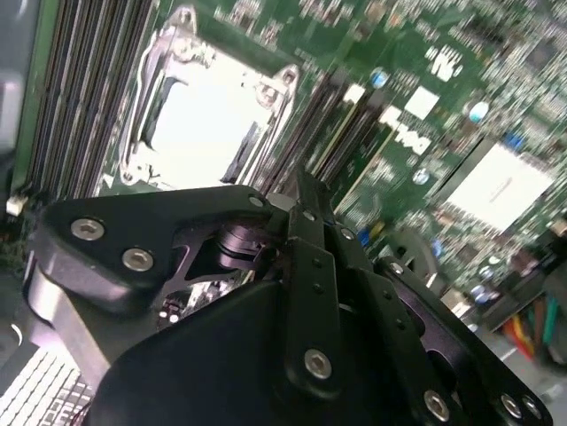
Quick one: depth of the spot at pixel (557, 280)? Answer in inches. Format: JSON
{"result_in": 7.8}

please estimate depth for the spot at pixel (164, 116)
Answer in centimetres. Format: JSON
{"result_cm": 18.1}

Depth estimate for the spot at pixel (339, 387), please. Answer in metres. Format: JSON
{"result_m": 0.062}

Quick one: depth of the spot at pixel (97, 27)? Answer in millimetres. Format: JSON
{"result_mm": 166}

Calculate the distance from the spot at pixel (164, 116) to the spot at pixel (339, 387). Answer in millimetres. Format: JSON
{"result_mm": 160}

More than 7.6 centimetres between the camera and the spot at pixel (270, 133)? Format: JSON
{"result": true}

